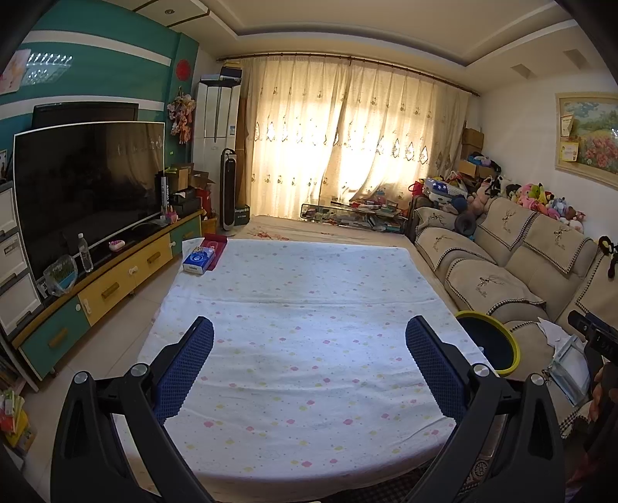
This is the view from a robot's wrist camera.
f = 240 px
- Checking: how far is the surface at x=234, y=146 from the surface at x=310, y=189?
- 3.6 feet
- please estimate depth for the surface at x=310, y=189
- 9.7 feet
- Of the two, the surface at x=287, y=118 and the surface at x=141, y=313, which one is farther back?
- the surface at x=287, y=118
